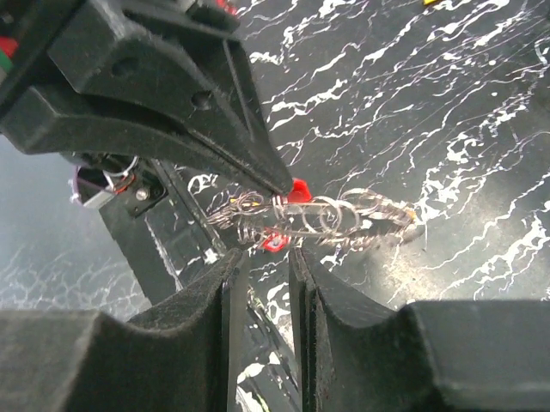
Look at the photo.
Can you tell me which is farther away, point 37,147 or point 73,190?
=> point 73,190
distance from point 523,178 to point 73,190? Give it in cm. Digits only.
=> 65.7
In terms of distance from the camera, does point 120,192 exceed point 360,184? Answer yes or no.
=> yes
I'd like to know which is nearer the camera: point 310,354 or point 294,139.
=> point 310,354
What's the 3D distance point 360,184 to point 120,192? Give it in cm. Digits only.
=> 36.7
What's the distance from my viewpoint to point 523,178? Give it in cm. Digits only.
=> 40.7
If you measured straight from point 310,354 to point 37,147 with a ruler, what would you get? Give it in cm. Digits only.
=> 9.8
